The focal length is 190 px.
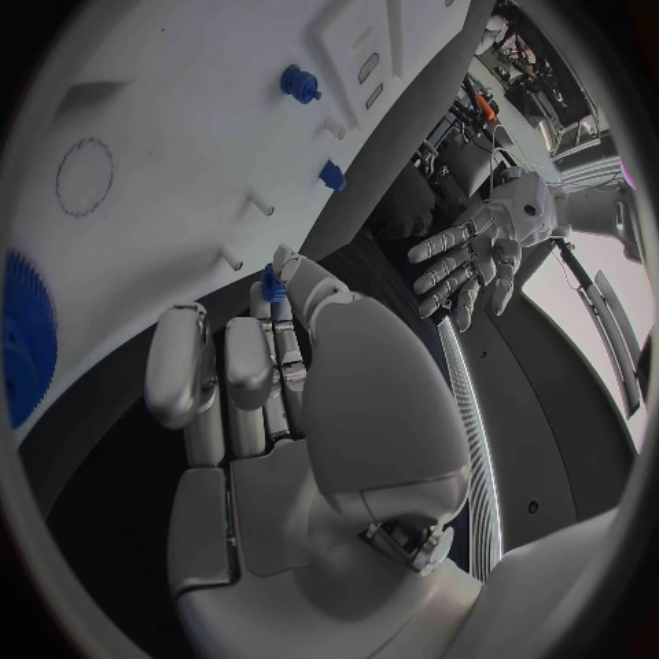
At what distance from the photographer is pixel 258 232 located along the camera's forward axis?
150mm

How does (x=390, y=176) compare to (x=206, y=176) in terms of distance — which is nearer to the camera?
(x=206, y=176)

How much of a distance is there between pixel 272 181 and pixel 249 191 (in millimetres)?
22

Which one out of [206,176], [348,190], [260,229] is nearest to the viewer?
[206,176]

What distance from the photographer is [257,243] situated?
161mm

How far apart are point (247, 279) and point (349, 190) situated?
0.212m

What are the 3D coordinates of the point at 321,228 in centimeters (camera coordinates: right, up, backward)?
(-0.5, 14.3, -31.0)

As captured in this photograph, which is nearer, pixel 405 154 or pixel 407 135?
pixel 407 135

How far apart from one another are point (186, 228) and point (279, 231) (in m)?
0.113

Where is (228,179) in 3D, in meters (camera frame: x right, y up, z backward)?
(-0.055, 0.069, -0.084)

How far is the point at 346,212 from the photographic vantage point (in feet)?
1.201

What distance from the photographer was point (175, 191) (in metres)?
0.059

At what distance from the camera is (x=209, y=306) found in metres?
0.159

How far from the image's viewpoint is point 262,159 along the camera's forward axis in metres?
0.095

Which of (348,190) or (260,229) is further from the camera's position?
(348,190)

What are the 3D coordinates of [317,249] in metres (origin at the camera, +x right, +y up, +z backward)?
(-0.015, 0.136, -0.379)

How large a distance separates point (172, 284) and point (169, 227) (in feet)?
0.121

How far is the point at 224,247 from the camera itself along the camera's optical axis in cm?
12.1

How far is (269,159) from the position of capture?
10.0 cm

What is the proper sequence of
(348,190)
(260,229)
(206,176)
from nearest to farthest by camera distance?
(206,176)
(260,229)
(348,190)

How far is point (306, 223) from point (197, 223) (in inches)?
6.54

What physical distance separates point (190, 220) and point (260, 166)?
0.170ft

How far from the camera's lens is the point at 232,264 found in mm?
122
